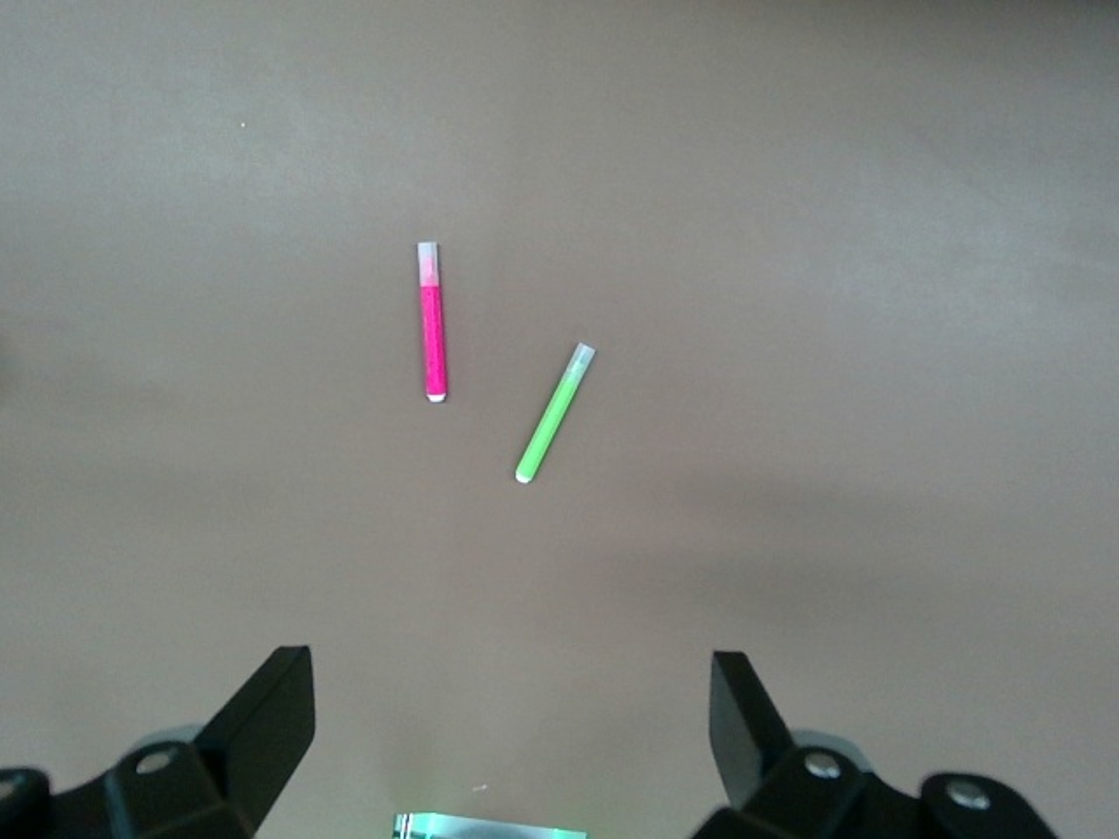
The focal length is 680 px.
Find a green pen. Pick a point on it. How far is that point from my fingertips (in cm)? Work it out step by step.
Where the fingertips would meet: at (519, 668), depth ~ 16.4 cm
Green pen: at (569, 383), depth ~ 58.5 cm
Ahead = object depth - fingertip depth = 58.5 - 16.4 = 42.1 cm
Right of the fingertips ~ 1.5 cm
Down from the fingertips ~ -9.3 cm
Total distance = sqrt(ahead**2 + right**2 + down**2) = sqrt(42.1**2 + 1.5**2 + (-9.3)**2) = 43.1 cm
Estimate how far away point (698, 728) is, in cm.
66.2
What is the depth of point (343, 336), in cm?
57.6
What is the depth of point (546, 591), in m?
0.629
